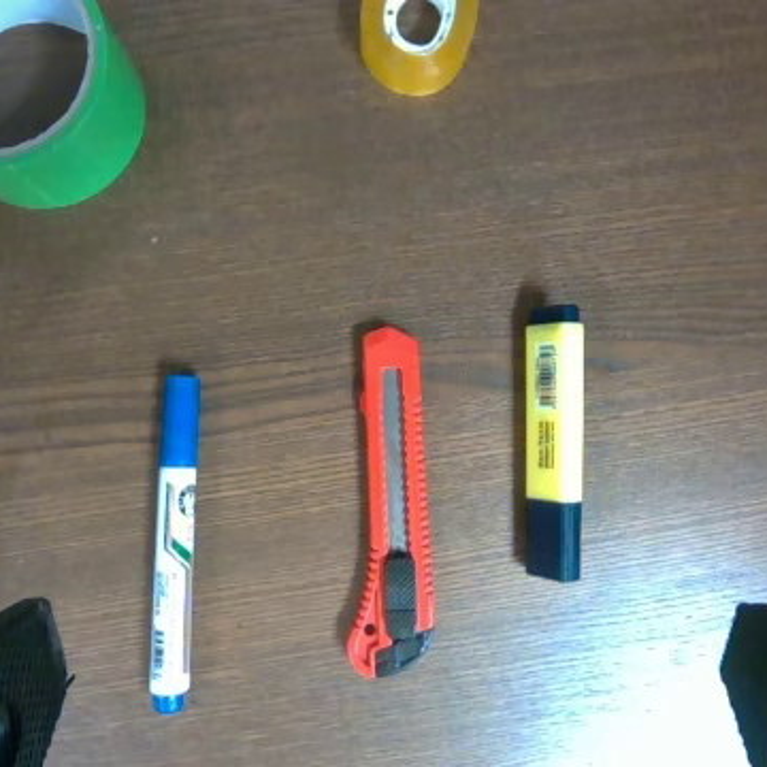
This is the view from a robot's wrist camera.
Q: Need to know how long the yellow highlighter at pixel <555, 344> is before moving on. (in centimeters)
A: Roughly 11.4 cm
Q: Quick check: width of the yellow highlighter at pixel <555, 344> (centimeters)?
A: Roughly 2.3 cm
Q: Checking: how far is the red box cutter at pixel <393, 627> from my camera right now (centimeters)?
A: Roughly 28.9 cm
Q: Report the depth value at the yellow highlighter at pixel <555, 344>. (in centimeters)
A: Roughly 29.2 cm
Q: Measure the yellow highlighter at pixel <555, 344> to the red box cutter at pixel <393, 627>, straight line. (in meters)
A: Roughly 0.137 m
